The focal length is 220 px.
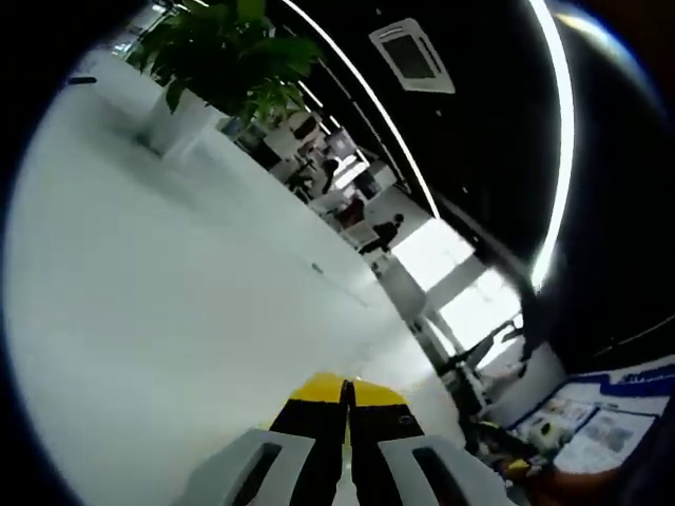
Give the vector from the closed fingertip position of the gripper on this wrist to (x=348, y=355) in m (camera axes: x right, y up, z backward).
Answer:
(0.002, -0.095, -0.265)

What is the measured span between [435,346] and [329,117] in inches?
249.50

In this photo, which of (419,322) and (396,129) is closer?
(419,322)

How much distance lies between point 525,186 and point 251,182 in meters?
3.007

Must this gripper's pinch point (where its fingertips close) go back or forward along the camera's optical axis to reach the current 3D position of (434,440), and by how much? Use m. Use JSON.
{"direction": "back", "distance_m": 0.074}

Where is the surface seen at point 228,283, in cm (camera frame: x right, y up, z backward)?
(-15.3, -0.9, -25.4)

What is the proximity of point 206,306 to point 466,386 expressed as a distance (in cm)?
112.4

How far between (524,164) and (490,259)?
304.7 centimetres

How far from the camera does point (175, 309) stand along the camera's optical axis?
0.161 meters

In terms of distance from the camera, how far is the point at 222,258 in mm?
271

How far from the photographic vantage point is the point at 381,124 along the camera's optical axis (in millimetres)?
4139

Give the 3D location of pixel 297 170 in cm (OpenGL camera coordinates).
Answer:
(-72.6, 150.0, -285.9)

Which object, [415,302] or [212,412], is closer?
[212,412]

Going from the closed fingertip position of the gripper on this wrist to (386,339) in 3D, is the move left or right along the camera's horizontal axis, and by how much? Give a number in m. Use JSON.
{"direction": "right", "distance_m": 0.114}

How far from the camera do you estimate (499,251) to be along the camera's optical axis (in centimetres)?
361.7

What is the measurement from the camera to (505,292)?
3981 mm

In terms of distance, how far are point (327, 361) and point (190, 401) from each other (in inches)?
8.84

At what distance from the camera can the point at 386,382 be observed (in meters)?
0.435

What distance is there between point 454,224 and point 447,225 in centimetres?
25.7

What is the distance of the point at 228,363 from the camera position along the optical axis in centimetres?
17.8

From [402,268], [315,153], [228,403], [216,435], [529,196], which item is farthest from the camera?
[315,153]

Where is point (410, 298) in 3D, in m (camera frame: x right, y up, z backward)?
(0.487, -0.181, -1.718)

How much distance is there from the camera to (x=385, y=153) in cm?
512.2

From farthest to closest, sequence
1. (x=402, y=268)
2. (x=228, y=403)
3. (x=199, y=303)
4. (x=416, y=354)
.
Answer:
(x=402, y=268) → (x=416, y=354) → (x=199, y=303) → (x=228, y=403)

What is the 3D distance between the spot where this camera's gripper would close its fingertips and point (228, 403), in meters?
0.118

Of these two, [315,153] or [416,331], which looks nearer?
[416,331]

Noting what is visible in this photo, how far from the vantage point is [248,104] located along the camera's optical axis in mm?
285
